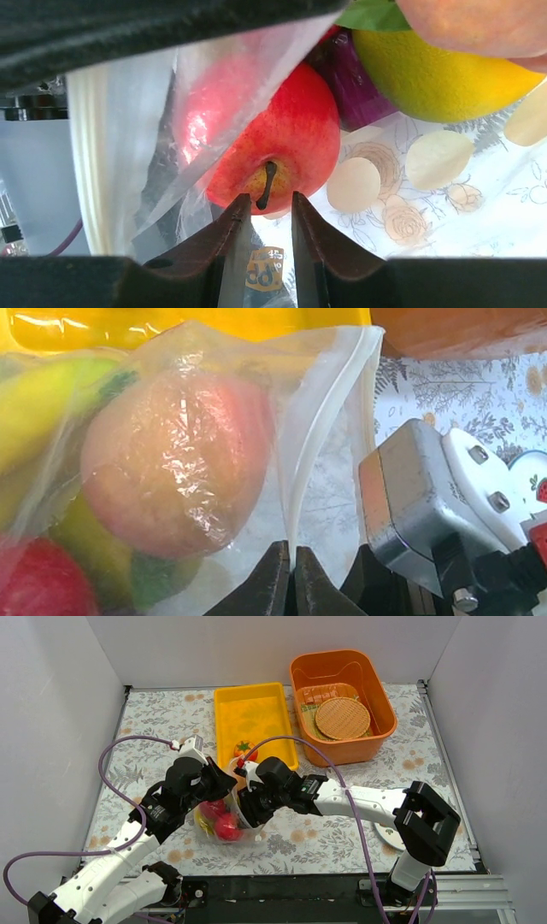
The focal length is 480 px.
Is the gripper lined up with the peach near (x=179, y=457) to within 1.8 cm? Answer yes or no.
no
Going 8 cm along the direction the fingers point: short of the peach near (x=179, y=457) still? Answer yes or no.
no
